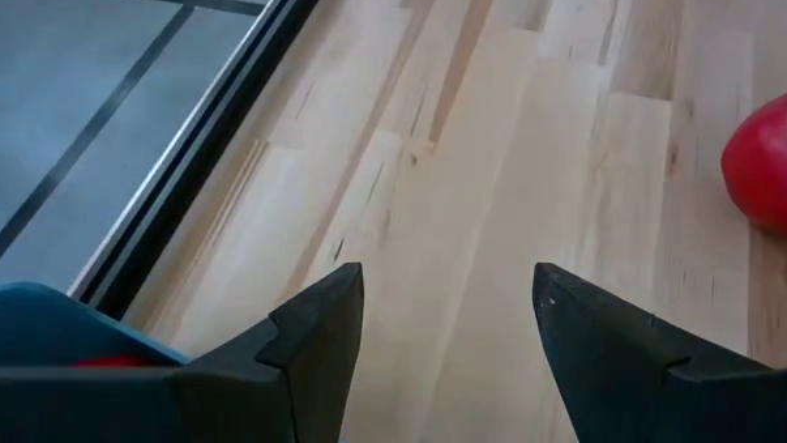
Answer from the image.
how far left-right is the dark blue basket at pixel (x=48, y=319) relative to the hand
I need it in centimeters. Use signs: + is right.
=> -17.1
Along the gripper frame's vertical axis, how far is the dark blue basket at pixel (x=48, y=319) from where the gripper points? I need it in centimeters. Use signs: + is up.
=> -5.2
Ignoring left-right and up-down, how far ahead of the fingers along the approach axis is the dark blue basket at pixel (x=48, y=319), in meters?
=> 0.059
